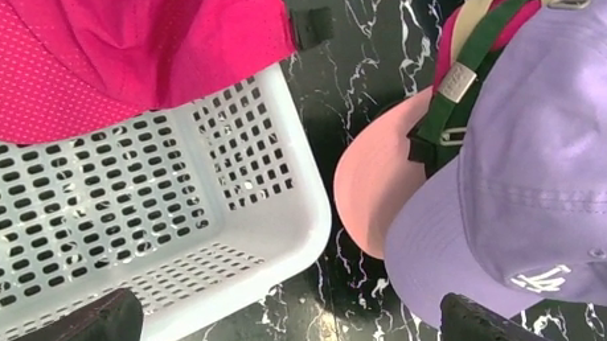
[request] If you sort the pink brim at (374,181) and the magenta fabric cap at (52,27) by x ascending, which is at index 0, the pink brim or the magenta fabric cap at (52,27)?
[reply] the magenta fabric cap
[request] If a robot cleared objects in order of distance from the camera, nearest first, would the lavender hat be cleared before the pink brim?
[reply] yes
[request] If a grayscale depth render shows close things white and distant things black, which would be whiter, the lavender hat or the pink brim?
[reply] the lavender hat
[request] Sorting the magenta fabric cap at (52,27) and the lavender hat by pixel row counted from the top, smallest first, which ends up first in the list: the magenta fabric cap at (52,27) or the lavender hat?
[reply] the magenta fabric cap
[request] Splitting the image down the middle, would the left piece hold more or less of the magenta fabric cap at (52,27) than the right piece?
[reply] more
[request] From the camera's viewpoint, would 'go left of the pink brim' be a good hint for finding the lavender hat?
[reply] no
